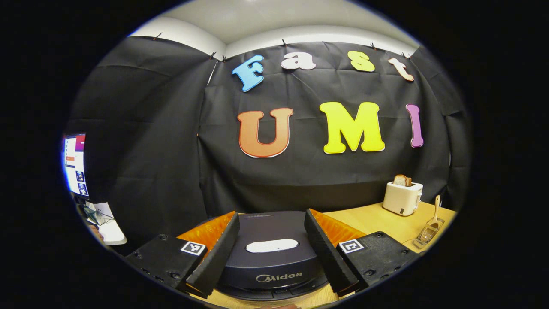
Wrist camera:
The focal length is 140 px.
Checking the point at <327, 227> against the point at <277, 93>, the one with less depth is the point at <327, 227>.
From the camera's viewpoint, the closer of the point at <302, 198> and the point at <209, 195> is the point at <302, 198>.
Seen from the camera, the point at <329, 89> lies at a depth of 59.4 cm.
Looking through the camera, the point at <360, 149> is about 54.4 cm away.
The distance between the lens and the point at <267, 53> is 73.3 cm.
